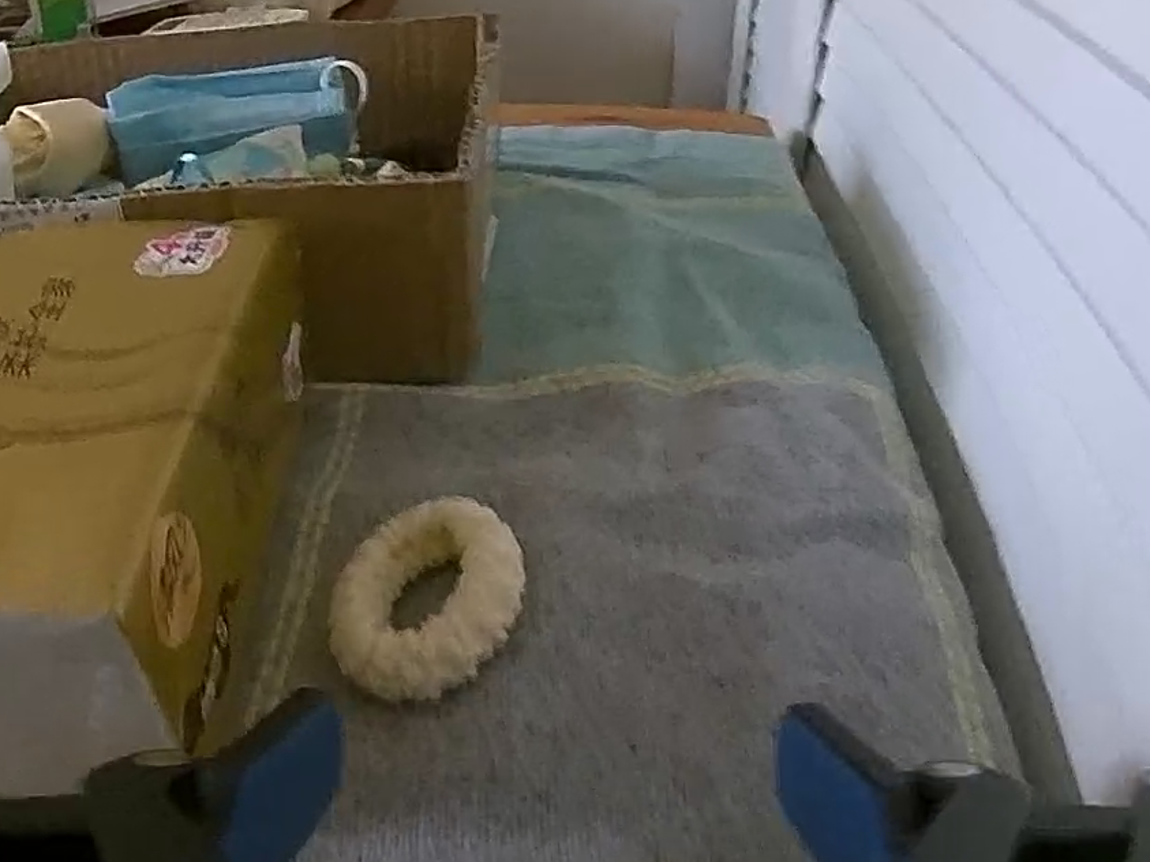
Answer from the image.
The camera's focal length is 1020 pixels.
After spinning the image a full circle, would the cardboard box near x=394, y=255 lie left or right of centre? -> Left
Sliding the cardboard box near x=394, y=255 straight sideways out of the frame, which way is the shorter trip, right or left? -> Left
